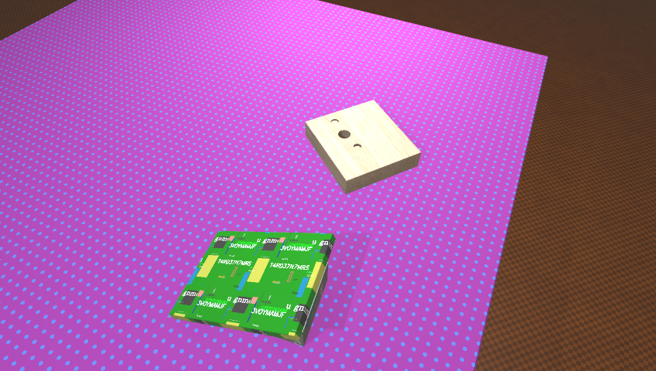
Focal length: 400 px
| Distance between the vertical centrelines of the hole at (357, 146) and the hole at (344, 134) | 3.3 centimeters |
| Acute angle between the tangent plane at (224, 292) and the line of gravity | 66 degrees |
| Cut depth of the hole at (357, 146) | 0.5 centimeters |
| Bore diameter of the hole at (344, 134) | 1.9 centimeters |
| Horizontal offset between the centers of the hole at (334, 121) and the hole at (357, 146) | 6.5 centimeters |
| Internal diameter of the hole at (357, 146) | 1.2 centimeters |
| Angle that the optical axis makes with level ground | 50 degrees |
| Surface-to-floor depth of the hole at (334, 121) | 0.3 centimeters |
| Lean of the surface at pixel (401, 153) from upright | 90 degrees |
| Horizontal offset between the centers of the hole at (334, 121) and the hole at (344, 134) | 3.2 centimeters |
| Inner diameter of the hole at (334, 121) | 1.3 centimeters |
